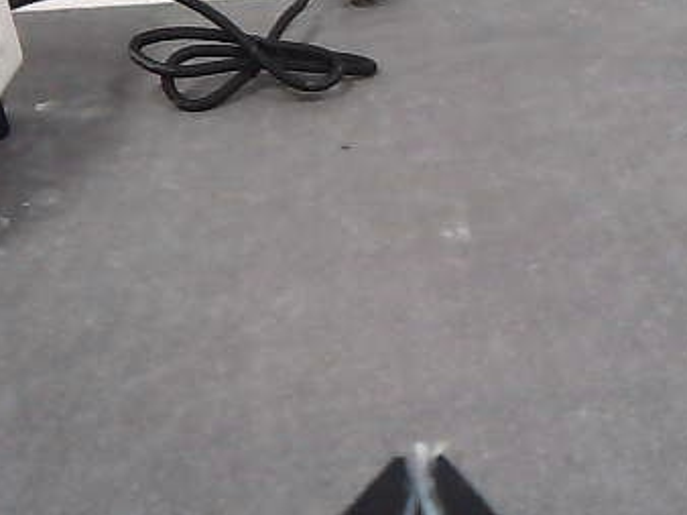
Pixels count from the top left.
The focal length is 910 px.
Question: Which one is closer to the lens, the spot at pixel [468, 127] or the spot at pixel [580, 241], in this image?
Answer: The spot at pixel [580, 241].

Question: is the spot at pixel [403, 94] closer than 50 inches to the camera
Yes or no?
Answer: Yes.

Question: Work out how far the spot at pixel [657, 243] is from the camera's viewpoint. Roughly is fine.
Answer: About 16 inches.

